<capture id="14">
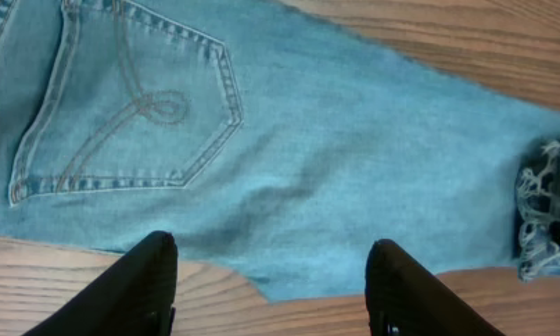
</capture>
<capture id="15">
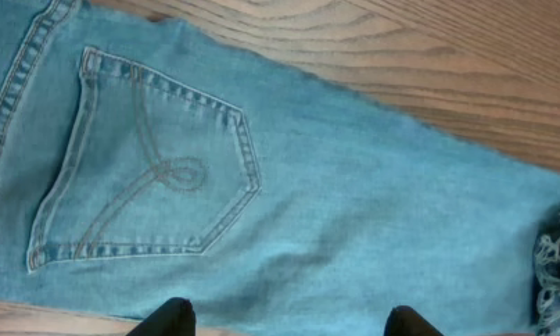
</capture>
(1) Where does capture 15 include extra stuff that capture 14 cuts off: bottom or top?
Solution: Top
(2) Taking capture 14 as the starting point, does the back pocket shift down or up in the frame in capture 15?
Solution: Down
